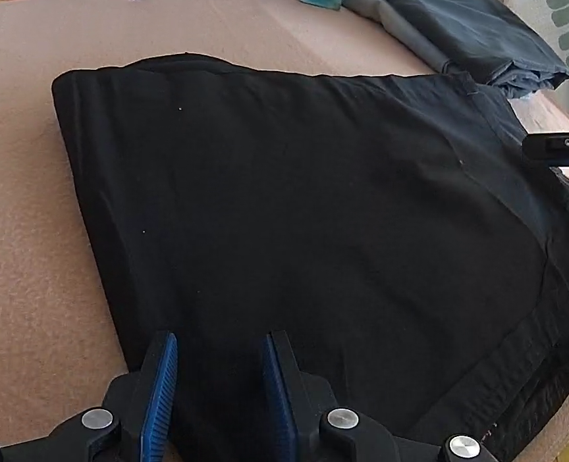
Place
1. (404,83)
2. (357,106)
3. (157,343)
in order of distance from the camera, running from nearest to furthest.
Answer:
1. (157,343)
2. (357,106)
3. (404,83)

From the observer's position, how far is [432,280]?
17.7 cm

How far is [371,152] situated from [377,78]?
81 mm

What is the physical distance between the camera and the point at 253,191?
0.599 ft

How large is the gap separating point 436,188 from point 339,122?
0.217 feet

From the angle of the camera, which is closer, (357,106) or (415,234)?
(415,234)

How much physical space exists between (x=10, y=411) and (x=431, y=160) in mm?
242

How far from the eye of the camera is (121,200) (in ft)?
0.529

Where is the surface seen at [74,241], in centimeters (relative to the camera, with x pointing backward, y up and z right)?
(-16.4, -0.4, -9.4)

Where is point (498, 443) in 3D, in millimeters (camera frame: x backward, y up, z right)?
(-140, -89, 97)

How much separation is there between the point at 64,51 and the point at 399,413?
0.322 meters

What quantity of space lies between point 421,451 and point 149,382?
0.214ft

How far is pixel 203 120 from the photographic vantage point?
0.197m

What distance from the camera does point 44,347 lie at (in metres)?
0.131

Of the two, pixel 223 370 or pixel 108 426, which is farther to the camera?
pixel 223 370

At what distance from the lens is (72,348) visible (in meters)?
0.135

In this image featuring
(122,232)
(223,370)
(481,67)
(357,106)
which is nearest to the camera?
(223,370)

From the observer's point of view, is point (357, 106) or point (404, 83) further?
point (404, 83)

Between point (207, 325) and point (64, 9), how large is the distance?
0.351 metres

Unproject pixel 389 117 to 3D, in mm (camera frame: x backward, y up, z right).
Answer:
(-239, 70, 67)

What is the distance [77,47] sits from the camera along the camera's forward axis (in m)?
0.266

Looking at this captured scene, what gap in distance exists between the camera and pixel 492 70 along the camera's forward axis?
36.3cm

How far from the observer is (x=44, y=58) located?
0.247 m
